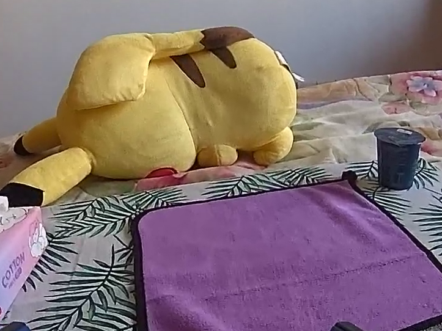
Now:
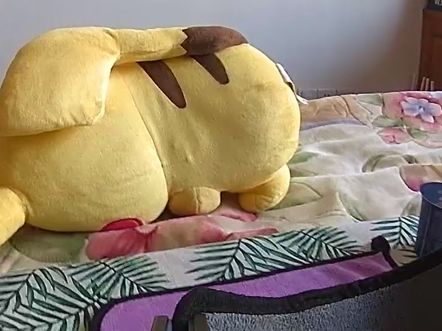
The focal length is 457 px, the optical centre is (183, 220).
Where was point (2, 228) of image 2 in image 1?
[74, 173]
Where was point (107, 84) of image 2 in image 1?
[147, 72]
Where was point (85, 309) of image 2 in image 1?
[129, 216]
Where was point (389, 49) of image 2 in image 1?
[419, 39]
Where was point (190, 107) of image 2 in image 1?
[208, 86]
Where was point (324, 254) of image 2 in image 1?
[303, 182]
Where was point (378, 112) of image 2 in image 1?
[385, 90]
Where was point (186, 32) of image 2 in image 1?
[203, 32]
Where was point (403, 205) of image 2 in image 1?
hidden
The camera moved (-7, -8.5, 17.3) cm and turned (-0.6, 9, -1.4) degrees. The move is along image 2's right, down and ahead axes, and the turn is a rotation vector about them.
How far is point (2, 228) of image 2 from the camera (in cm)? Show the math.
Match in image 1: (74, 173)
Lens distortion: too large to triangulate
Estimated depth ≈ 42.8 cm
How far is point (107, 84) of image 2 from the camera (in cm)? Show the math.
Match in image 1: (147, 72)
Lens distortion: too large to triangulate
Estimated depth ≈ 46.5 cm
